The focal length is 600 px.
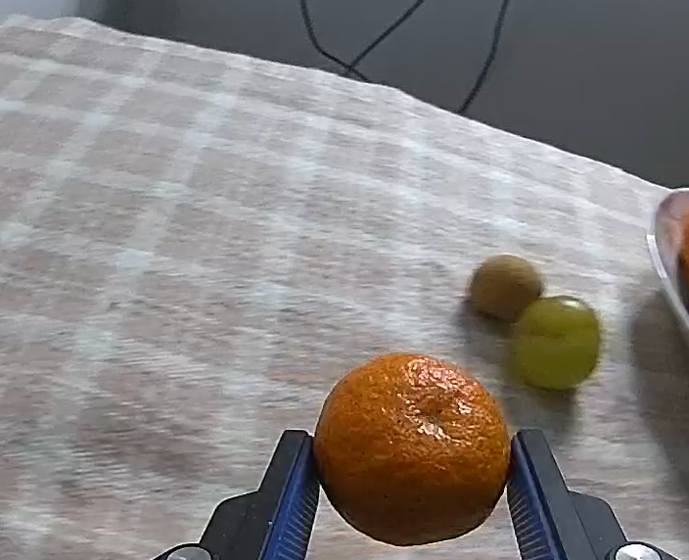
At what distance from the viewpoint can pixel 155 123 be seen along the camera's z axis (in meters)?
0.259

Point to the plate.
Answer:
(670, 267)

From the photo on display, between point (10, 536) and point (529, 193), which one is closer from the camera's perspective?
point (10, 536)

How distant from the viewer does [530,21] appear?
0.546 metres

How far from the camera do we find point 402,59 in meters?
0.580

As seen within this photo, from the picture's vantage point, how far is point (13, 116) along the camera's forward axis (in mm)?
241

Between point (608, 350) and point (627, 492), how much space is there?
0.221 feet

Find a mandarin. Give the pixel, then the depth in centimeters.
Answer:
(411, 444), 10.2 centimeters

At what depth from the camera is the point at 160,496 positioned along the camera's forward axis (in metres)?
0.149

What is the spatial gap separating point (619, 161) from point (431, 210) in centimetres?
49.3

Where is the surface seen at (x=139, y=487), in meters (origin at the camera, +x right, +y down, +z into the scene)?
(-0.056, 0.055, 0.149)

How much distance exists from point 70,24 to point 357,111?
178mm

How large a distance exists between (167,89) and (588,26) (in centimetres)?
45.4

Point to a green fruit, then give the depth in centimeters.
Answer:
[554, 342], 19.4 centimeters

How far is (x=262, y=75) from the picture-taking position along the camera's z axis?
30.9 cm

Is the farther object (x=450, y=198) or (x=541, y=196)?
(x=541, y=196)

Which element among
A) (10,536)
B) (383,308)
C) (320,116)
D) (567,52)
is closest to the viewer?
(10,536)

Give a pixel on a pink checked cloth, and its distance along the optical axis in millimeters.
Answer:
(53, 267), 191 millimeters

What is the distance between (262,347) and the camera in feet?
0.633

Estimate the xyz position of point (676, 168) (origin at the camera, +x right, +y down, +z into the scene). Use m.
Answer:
(0.401, -0.139, 0.646)

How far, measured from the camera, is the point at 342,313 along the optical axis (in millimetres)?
211

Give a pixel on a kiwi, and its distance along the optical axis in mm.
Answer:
(504,286), 215 mm
